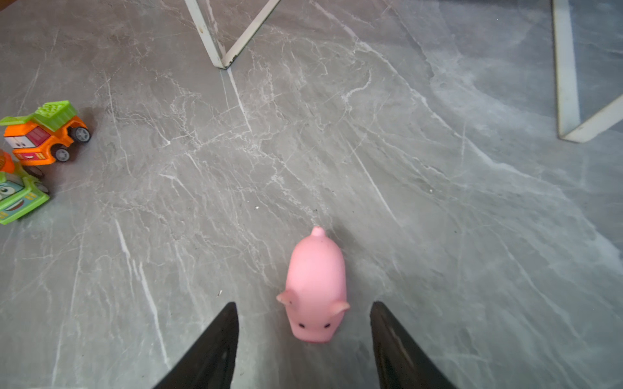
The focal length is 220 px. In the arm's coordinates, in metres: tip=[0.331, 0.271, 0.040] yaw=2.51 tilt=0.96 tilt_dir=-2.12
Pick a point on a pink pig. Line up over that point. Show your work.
Pink pig: at (312, 297)
Going straight down, the gripper lands at: (302, 312)
Offset right in the image ~ 0.005 m
Offset up in the image ~ 0.005 m
Image right, in the arm's axes = (cos(yaw), sin(yaw)) = (cos(2.51), sin(2.51)) = (-0.807, 0.590)
Image up, in the arm's axes = (-sin(yaw), cos(yaw)) = (-0.590, -0.807)
Move = offset right * image right + offset up * image up = 0.005 * (-0.807, 0.590) + 0.005 * (-0.590, -0.807) = (-0.007, -0.001) m
New position = tip + move = (0.331, 0.271) + (-0.007, -0.001) = (0.324, 0.270) m
Length of the move = sqrt((-0.007)**2 + (-0.001)**2) = 0.007 m
Already lined up (within 0.02 m)? 0.007 < 0.02, so yes
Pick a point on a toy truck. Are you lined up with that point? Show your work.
Toy truck: at (53, 123)
Going straight down, the gripper lands at: (302, 312)
Offset right in the image ~ -0.196 m
Offset up in the image ~ 0.123 m
Image right, in the arm's axes = (cos(yaw), sin(yaw)) = (cos(2.51), sin(2.51)) = (-0.807, 0.590)
Image up, in the arm's axes = (-sin(yaw), cos(yaw)) = (-0.590, -0.807)
Move = offset right * image right + offset up * image up = -0.196 * (-0.807, 0.590) + 0.123 * (-0.590, -0.807) = (0.086, -0.215) m
New position = tip + move = (0.331, 0.271) + (0.086, -0.215) = (0.417, 0.056) m
Length of the move = sqrt(0.086**2 + (-0.215)**2) = 0.232 m
Lined up (within 0.02 m)? 0.232 >= 0.02, so no
